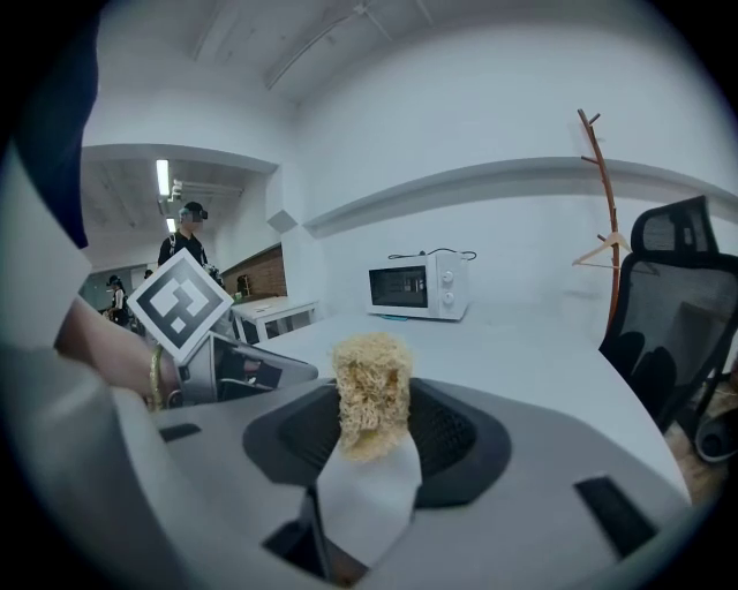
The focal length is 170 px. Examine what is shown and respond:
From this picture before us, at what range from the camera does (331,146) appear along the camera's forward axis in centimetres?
123.8

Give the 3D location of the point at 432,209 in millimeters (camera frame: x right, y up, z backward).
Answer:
(379, 543, -1029)

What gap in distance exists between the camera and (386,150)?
0.983 meters

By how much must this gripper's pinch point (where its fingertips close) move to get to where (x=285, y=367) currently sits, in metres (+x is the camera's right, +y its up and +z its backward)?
(-0.084, -0.023, -0.053)

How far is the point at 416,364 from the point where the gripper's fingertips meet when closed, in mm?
312

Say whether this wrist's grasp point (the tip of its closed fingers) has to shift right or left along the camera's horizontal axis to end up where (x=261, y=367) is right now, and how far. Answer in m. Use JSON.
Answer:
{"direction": "left", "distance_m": 0.099}

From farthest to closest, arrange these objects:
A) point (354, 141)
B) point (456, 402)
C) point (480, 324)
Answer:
point (354, 141)
point (480, 324)
point (456, 402)

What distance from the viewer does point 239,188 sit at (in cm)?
269.6

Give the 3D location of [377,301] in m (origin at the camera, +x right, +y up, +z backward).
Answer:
(0.016, -0.037, -0.787)

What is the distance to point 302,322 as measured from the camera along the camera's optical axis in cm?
180.2

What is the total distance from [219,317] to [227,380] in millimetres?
62

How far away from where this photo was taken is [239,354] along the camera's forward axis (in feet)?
0.417

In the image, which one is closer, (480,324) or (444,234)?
(480,324)

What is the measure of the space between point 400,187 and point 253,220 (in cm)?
263.5

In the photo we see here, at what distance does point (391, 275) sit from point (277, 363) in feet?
2.019

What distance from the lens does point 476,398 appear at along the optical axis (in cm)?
6.5

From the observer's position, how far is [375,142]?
3.338 feet

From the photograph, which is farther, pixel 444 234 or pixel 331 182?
pixel 331 182

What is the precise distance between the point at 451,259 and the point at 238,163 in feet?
6.853

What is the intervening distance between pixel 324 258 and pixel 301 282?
338 mm

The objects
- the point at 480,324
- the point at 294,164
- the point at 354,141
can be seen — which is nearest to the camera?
the point at 480,324

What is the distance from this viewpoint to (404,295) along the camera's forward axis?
2.317 ft

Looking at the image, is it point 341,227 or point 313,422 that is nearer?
point 313,422

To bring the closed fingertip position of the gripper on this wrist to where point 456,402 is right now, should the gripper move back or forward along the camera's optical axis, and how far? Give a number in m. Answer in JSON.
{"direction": "back", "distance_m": 0.041}

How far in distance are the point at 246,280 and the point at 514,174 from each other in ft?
12.523

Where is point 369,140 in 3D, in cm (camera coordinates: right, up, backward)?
(-3.3, 112.6, -103.6)

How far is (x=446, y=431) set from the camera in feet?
0.204
